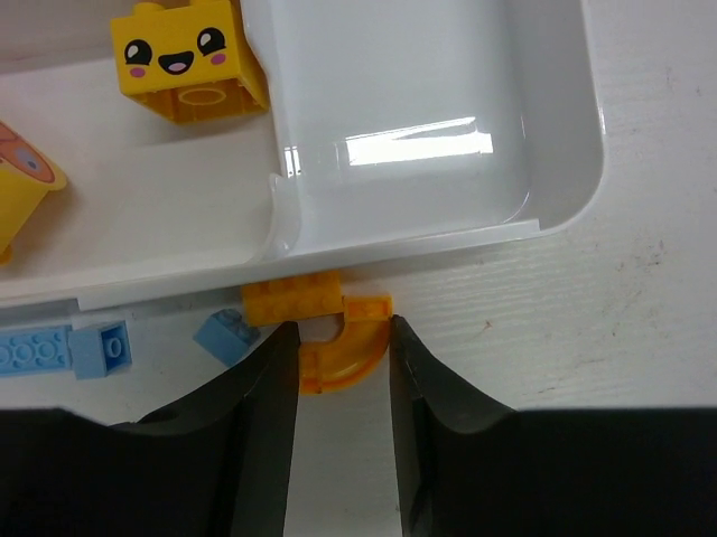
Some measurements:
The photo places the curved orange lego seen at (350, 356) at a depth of 146 mm.
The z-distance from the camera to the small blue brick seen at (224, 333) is 138 mm.
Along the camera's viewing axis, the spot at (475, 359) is 151 mm out.
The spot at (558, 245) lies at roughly 148 mm from the camera.
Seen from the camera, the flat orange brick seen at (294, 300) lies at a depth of 141 mm.
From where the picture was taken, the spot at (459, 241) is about 106 mm away.
